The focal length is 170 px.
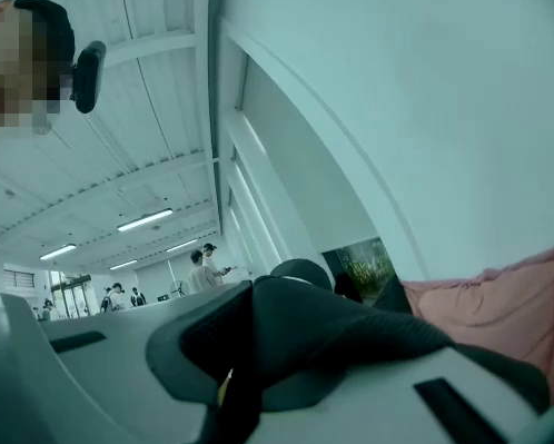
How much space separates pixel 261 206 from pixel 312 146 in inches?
52.74

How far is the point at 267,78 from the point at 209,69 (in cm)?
77.6

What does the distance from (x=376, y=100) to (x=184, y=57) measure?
176.5cm

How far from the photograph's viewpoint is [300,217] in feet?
4.70

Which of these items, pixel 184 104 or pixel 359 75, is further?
pixel 184 104

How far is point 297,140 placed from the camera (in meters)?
1.09

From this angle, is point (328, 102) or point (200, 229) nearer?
point (328, 102)

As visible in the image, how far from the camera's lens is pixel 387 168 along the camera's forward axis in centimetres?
46.5

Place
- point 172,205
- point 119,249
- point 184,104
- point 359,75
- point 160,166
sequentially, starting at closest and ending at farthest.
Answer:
point 359,75 < point 184,104 < point 160,166 < point 172,205 < point 119,249

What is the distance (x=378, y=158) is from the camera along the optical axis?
475mm

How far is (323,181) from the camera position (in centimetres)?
105.3

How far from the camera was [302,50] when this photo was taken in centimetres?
48.4

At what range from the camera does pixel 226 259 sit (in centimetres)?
492.9

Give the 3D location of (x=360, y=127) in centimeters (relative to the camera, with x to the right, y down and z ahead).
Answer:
(28.1, -29.7, 47.7)

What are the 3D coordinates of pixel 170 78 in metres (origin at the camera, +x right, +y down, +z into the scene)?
(-1.038, -1.446, 1.128)

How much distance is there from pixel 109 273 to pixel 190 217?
3.98 metres

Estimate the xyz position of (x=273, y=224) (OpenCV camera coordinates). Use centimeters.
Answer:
(-3.1, 1.9, 140.6)

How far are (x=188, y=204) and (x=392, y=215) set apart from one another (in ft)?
14.73

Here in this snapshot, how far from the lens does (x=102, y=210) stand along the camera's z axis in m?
2.35

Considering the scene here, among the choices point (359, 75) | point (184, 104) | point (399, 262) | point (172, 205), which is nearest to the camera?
point (359, 75)

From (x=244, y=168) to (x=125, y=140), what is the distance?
1704mm

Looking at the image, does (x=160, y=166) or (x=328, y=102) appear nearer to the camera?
(x=328, y=102)

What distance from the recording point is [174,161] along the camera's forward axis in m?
2.30
